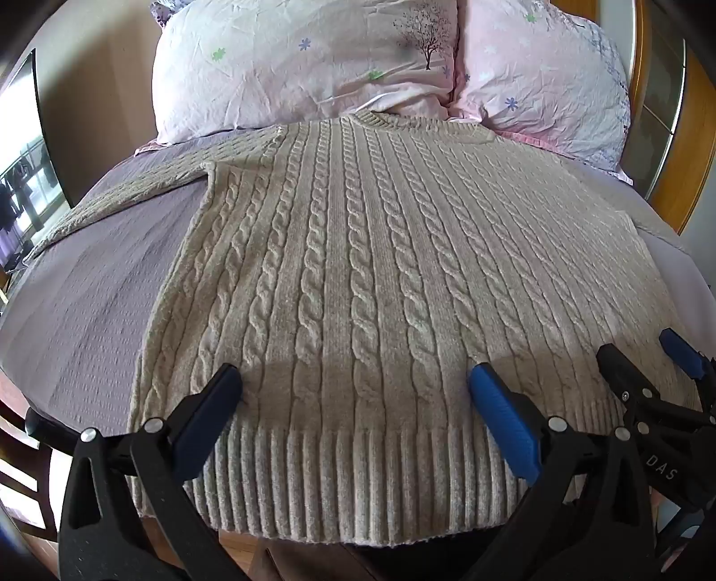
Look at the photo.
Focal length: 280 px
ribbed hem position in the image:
[358, 483]
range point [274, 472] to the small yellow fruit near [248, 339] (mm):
not in this picture
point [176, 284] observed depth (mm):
141
